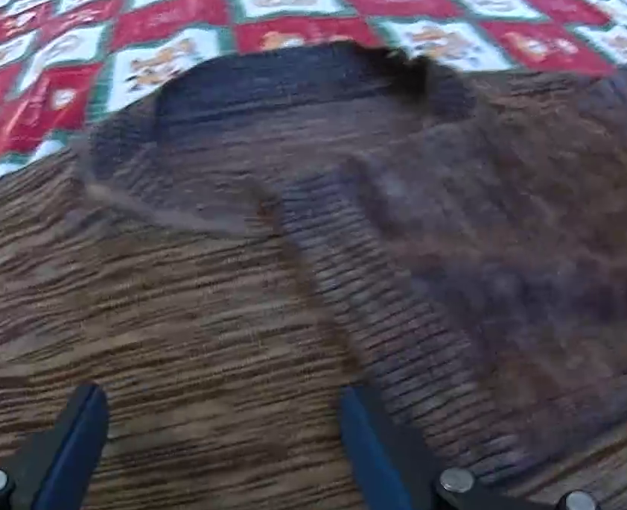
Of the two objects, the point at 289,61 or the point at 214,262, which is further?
the point at 289,61

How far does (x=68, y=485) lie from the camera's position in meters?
0.07

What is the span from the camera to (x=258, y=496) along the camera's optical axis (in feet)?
0.33

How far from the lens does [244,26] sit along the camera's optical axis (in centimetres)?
28.8

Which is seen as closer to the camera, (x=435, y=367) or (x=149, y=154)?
(x=435, y=367)

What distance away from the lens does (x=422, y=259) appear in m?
0.14

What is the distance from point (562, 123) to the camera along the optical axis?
0.20m

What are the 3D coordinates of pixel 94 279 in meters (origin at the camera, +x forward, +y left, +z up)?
(0.141, 0.073, -0.008)

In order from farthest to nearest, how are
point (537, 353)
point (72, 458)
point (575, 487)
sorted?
point (537, 353)
point (575, 487)
point (72, 458)

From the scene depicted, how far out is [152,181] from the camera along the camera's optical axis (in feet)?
0.55

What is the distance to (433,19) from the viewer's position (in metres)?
0.31

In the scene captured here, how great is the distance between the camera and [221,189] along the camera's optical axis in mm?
172

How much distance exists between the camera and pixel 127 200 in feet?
0.53

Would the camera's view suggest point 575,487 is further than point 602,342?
No

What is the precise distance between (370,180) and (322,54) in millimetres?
95

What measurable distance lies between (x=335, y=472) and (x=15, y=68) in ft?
1.32

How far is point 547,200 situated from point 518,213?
18mm

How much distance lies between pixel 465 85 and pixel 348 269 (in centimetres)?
13.1

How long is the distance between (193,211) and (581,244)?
0.477 feet

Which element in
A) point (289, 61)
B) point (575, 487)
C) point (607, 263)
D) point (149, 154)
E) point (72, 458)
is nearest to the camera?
point (72, 458)

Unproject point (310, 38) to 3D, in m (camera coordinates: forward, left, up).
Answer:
(0.275, -0.003, 0.141)

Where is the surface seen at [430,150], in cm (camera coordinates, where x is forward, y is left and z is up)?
(17.8, -4.9, 4.2)

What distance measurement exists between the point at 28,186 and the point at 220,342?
4.90 inches
